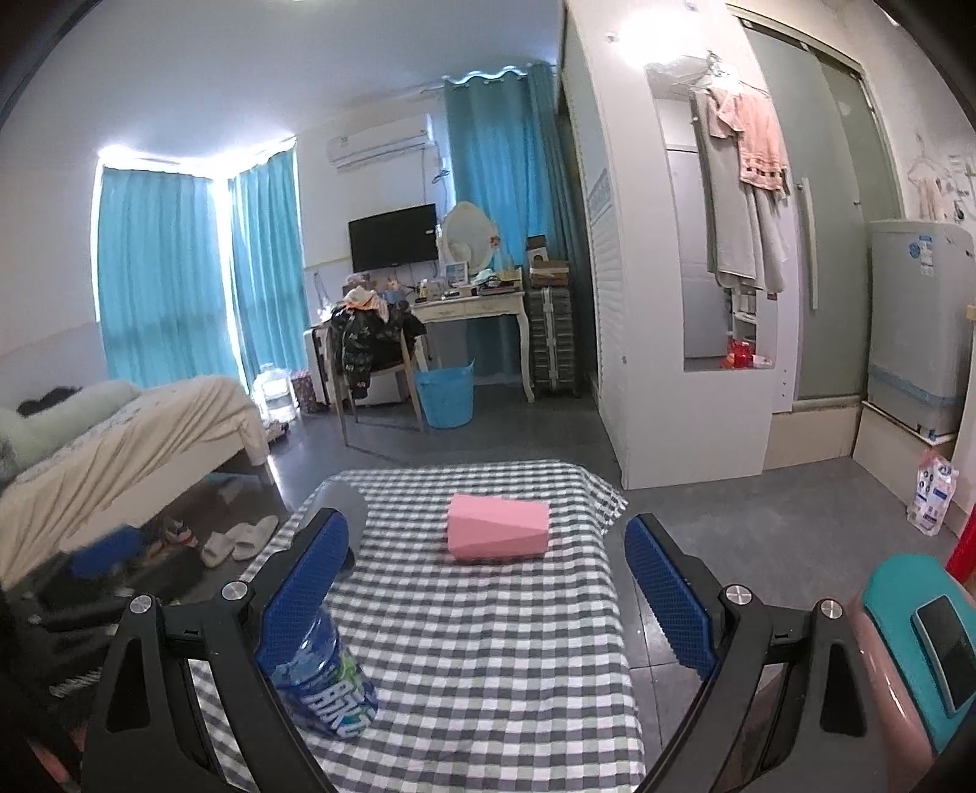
Question: Looking at this picture, how long is the pink faceted box located at x=486, y=527? Use a full sentence.
Answer: Physically, the pink faceted box located at x=486, y=527 is about 97 mm in length.

Question: So how far away from us is the pink faceted box located at x=486, y=527 in this picture? Use a full sentence.
Answer: Looking through the camera, the pink faceted box located at x=486, y=527 is about 348 mm away.

